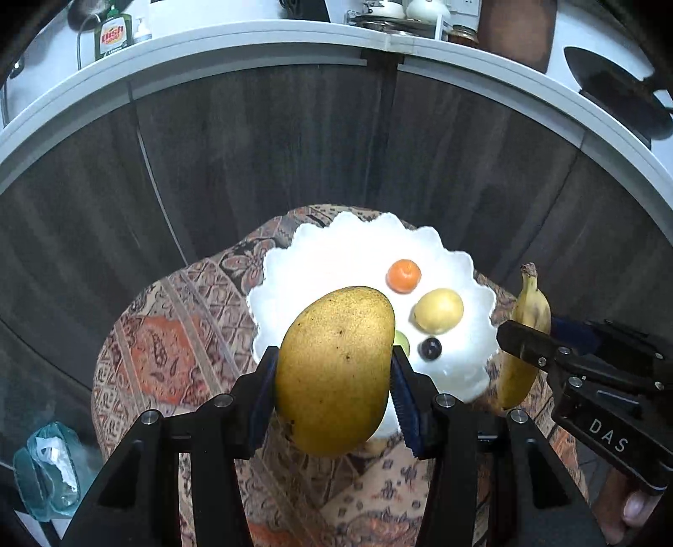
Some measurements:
Prompt: Going by the photo, to move the dark plum to where the white scalloped bowl at pixel (294, 261) is, would you go right or left?
Response: Left.

Prompt: Is the white scalloped bowl at pixel (294, 261) farther from the camera or closer to it than the mango?
Response: Farther.

Prompt: Does the mango measure under 30 mm across?
Response: No.

Prompt: Measured from the camera, is the mango closer or farther than the dark plum?
Response: Closer.

Prompt: Which vertical direction in the frame gets the dark plum over to the white scalloped bowl at pixel (294, 261)?
Response: Up.

